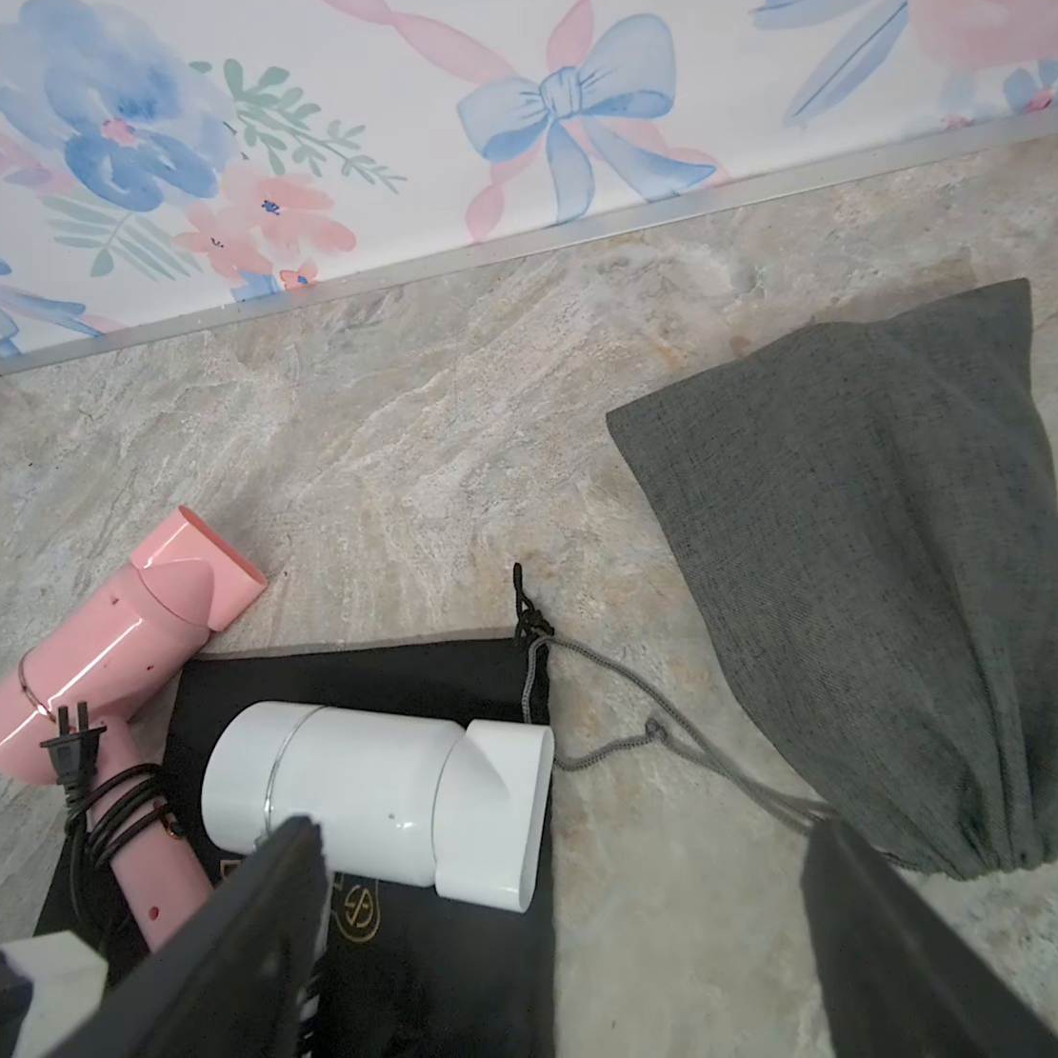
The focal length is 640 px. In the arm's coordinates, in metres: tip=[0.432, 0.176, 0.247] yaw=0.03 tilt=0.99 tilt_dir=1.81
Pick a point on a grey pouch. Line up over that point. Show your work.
Grey pouch: pixel (884, 560)
Spot straight below the gripper: (726, 858)
Error right in the image: about 0.080 m
Error up in the image: about 0.101 m
Image right, in the arm's axes = (cos(yaw), sin(yaw)) = (cos(0.03), sin(0.03)) = (1.000, 0.030)
Image up, in the arm's axes = (-sin(yaw), cos(yaw)) = (-0.030, 1.000)
Move = error right * image right + error up * image up = 0.080 * (1.000, 0.030) + 0.101 * (-0.030, 1.000) = (0.077, 0.103) m
New position = tip + move = (0.432, 0.176) + (0.077, 0.103) = (0.509, 0.279) m
Length of the move = sqrt(0.077^2 + 0.103^2) = 0.129 m
Lined up already (within 0.02 m)? 0.129 >= 0.02, so no
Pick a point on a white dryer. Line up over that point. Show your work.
White dryer: pixel (371, 797)
Spot straight below the gripper: (726, 858)
Error right in the image: about -0.158 m
Error up in the image: about 0.023 m
Image right, in the arm's axes = (cos(yaw), sin(yaw)) = (cos(0.03), sin(0.03)) = (1.000, 0.030)
Image up, in the arm's axes = (-sin(yaw), cos(yaw)) = (-0.030, 1.000)
Move = error right * image right + error up * image up = -0.158 * (1.000, 0.030) + 0.023 * (-0.030, 1.000) = (-0.159, 0.018) m
New position = tip + move = (0.432, 0.176) + (-0.159, 0.018) = (0.273, 0.194) m
Length of the move = sqrt((-0.159)^2 + 0.018^2) = 0.160 m
Lined up already (within 0.02 m)? 0.160 >= 0.02, so no
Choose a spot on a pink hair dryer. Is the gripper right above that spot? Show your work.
Pink hair dryer: pixel (113, 679)
Spot straight below the gripper: (726, 858)
Error right in the image: about -0.329 m
Error up in the image: about 0.080 m
Image right, in the arm's axes = (cos(yaw), sin(yaw)) = (cos(0.03), sin(0.03)) = (1.000, 0.030)
Image up, in the arm's axes = (-sin(yaw), cos(yaw)) = (-0.030, 1.000)
Move = error right * image right + error up * image up = -0.329 * (1.000, 0.030) + 0.080 * (-0.030, 1.000) = (-0.331, 0.070) m
New position = tip + move = (0.432, 0.176) + (-0.331, 0.070) = (0.101, 0.246) m
Length of the move = sqrt((-0.331)^2 + 0.070^2) = 0.338 m
Lined up (within 0.02 m)? 0.338 >= 0.02, so no
